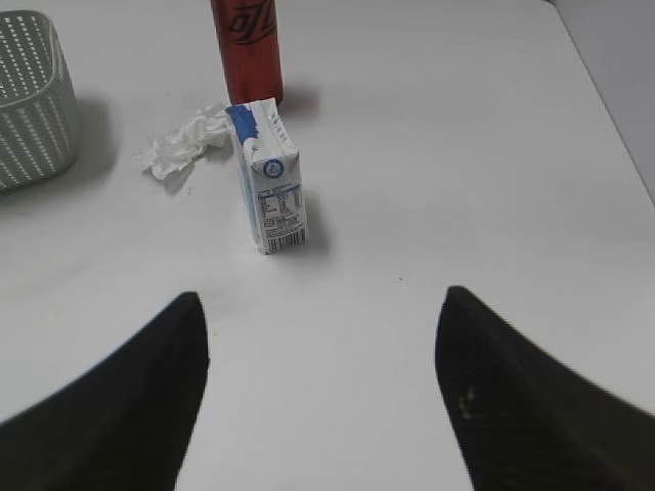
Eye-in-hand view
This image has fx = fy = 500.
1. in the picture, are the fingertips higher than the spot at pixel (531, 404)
Yes.
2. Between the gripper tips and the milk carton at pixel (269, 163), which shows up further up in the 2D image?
The milk carton at pixel (269, 163) is further up in the 2D image.
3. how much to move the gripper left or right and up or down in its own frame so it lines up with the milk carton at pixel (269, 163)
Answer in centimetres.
Move 3.2 centimetres left and 2.3 centimetres down.
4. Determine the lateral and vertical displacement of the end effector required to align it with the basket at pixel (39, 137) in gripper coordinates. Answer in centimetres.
It's 21.6 centimetres left and 2.6 centimetres down in the gripper's frame.
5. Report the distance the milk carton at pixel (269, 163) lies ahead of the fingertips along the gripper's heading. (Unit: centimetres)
21.4 centimetres.
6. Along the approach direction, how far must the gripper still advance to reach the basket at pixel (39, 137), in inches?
Close to 11.5 inches.
